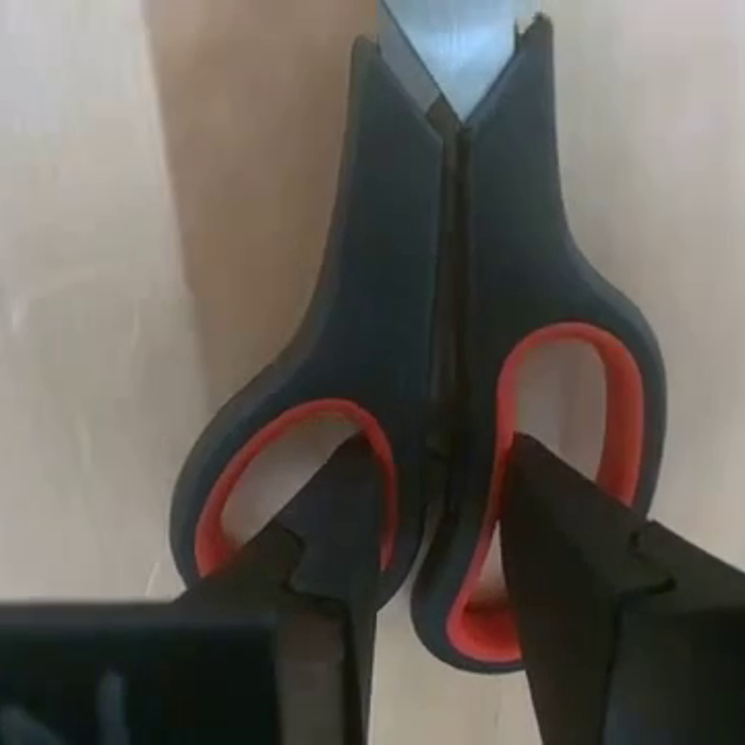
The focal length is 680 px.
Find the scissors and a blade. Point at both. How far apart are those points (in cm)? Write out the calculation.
Scissors: pixel (458, 286), depth ≈ 9.0 cm
Blade: pixel (445, 38), depth ≈ 8.1 cm
Gap across the image ≈ 2.9 cm
Depth gap = 9.0 − 8.1 = 0.9 cm
Distance = √(gap across the image² + depth gap²) = √(2.9² + 0.9²) = 3.0 cm
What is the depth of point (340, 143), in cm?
9.3
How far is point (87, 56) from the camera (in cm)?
8.7
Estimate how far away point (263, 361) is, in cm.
10.3
